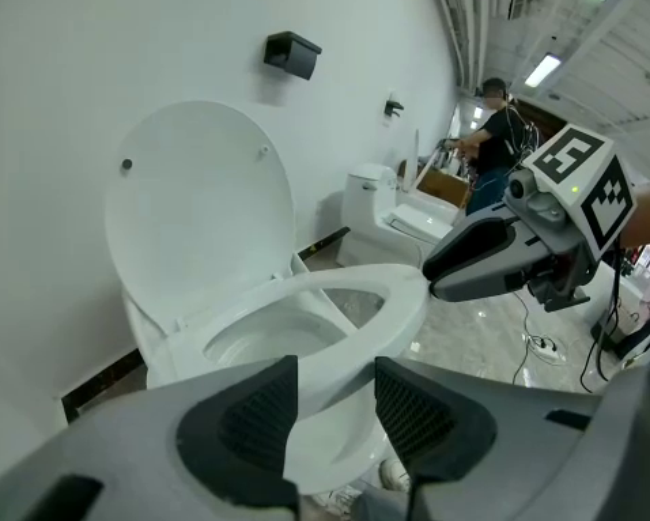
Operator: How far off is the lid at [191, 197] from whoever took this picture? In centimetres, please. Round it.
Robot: 33 cm
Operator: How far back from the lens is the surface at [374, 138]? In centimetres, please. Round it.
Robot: 142 cm
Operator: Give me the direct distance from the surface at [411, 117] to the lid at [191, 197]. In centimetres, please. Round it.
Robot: 240 cm
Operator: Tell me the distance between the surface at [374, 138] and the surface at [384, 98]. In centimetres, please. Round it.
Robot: 31 cm
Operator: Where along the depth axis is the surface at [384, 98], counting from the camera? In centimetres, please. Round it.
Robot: 125 cm
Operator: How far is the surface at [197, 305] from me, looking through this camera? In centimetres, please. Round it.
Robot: 39 cm
